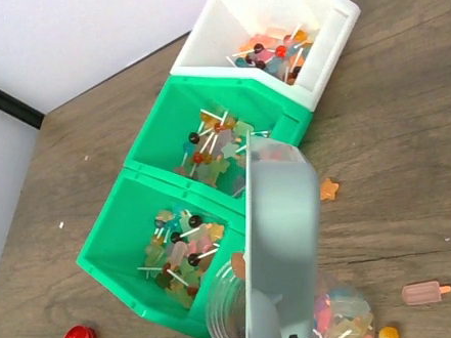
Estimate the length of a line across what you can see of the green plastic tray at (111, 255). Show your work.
Real span ≈ 12.0 cm
Edges: (136, 311), (196, 193)
Apparent span = √((196 − 136)² + (311 − 193)²) = 132 px
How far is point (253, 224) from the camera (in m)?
0.12
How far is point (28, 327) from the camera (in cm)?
60.5
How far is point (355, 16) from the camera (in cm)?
40.0
